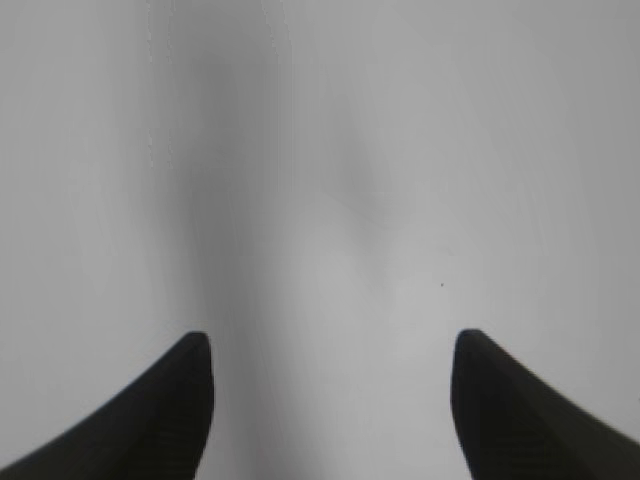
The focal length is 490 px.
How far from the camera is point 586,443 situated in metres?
0.073

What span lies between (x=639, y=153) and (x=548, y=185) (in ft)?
0.178

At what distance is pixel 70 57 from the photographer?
33.7 cm

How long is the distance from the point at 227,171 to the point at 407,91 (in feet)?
0.419

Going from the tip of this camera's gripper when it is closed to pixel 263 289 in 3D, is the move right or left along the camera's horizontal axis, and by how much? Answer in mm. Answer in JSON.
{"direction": "left", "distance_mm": 41}

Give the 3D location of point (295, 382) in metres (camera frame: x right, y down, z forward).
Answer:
(-0.016, 0.107, 0.331)

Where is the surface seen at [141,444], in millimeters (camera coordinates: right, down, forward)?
(-29, 36, 81)

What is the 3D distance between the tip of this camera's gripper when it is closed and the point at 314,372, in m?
0.219

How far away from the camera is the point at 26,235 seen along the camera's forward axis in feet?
1.141

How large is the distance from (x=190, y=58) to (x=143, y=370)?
0.215 m

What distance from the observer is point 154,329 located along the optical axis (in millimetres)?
341

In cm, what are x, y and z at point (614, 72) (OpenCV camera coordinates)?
(17.5, -9.0, 29.5)

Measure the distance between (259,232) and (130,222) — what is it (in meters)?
0.090

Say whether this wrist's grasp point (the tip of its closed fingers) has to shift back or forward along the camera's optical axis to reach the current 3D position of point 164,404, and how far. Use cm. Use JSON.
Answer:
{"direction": "back", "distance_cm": 2.9}

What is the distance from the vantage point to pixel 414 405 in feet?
1.058

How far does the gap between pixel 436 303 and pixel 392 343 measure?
39 mm

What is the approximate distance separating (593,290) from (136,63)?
32.7 cm

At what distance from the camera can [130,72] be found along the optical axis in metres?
0.333

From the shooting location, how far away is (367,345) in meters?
0.324

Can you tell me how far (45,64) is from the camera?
0.340 m

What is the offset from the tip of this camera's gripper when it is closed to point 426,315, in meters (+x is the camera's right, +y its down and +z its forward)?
(0.066, 0.024, 0.198)

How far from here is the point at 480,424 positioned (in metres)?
0.101
